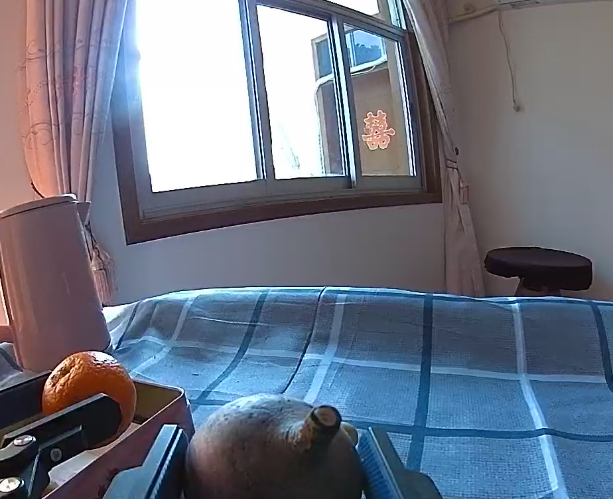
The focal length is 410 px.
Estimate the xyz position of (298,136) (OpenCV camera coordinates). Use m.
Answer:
(-0.031, -0.519, 1.818)

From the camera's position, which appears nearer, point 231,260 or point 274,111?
point 231,260

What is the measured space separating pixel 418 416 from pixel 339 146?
70.96 inches

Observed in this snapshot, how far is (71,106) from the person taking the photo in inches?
38.58

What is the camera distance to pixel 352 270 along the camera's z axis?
1.92 meters

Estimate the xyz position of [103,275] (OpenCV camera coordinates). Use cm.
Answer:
(-57.5, 5.7, 106.0)

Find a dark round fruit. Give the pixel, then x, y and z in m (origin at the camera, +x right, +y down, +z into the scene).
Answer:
(273, 487), at (-0.007, 0.055, 0.083)

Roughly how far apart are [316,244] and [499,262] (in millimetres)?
969

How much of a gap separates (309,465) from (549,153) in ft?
8.46

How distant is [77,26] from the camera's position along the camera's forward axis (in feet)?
3.12

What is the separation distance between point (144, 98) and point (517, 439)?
145.4 centimetres

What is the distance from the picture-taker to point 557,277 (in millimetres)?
1728

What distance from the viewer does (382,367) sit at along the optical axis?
0.40 meters

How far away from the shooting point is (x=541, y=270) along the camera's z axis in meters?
1.77

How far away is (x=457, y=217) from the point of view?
2364 mm

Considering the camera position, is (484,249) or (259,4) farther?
(484,249)

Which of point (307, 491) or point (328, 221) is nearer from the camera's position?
point (307, 491)

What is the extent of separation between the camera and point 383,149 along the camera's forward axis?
225.9cm
